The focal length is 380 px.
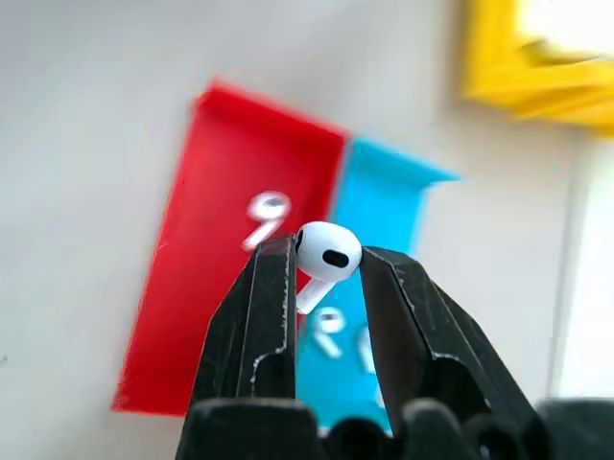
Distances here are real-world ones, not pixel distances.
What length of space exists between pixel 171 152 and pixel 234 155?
3.2cm

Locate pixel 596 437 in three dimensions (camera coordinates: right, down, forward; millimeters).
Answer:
(38, 27, 48)

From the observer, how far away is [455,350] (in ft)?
0.207

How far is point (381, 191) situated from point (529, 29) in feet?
0.495

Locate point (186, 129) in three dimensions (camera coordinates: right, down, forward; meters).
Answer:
(-0.059, -0.051, 0.194)

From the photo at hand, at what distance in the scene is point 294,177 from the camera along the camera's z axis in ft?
0.692

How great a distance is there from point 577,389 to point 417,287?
31.9cm

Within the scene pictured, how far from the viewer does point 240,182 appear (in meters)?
0.202

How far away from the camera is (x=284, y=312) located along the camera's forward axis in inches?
2.57

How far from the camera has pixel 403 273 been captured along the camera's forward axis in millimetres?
78

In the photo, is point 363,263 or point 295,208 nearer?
point 363,263

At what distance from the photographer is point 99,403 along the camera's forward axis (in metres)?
0.181

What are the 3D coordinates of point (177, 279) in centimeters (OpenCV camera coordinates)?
(-6.3, 2.5, 19.2)

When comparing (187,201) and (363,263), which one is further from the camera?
(187,201)

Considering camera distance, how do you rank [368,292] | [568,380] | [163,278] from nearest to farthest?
[368,292]
[163,278]
[568,380]

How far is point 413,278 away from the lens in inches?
3.02

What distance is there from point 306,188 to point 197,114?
6.9 cm

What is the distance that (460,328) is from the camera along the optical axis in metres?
0.067

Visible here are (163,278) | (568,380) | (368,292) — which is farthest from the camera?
(568,380)

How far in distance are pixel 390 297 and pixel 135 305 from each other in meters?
0.151

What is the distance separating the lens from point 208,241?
0.197 meters

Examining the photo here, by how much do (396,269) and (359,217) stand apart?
146 mm

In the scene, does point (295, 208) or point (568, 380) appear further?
point (568, 380)
